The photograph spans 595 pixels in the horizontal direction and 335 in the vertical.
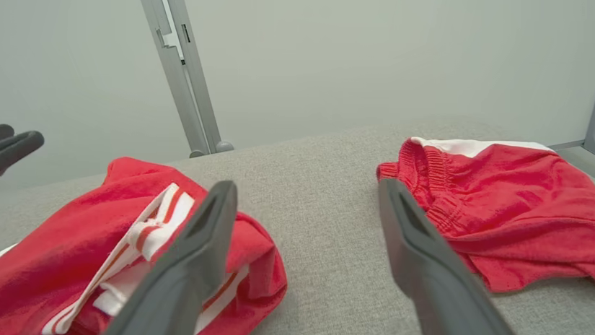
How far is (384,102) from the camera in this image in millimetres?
810

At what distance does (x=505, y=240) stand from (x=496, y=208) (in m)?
0.03

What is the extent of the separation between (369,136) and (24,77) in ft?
2.25

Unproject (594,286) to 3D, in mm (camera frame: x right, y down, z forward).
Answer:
(196, 79, 231)

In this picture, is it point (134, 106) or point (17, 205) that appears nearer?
point (17, 205)

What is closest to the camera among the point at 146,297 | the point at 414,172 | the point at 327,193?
the point at 146,297

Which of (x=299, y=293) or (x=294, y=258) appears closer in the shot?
(x=299, y=293)

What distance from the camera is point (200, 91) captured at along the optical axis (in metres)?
0.75

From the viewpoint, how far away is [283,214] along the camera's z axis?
327mm

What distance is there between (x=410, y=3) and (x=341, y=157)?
1.555 feet

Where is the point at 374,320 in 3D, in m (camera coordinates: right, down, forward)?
(0.049, 0.097, 0.227)

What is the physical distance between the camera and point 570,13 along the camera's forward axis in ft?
2.50

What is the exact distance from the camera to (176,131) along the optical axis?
776 millimetres

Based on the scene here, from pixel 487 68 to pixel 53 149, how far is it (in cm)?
98.3

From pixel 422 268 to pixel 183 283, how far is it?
0.05 m

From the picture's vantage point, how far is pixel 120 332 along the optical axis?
0.06 meters

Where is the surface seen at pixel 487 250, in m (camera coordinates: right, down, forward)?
(0.128, 0.056, 0.240)

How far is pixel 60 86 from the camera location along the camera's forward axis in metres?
0.70

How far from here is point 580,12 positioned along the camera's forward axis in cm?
76.4

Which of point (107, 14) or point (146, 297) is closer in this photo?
point (146, 297)

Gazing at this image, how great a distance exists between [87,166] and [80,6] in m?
0.34

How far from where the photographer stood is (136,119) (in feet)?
2.46

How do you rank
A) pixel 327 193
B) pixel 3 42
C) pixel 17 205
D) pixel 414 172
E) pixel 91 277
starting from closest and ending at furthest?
pixel 91 277
pixel 414 172
pixel 327 193
pixel 17 205
pixel 3 42
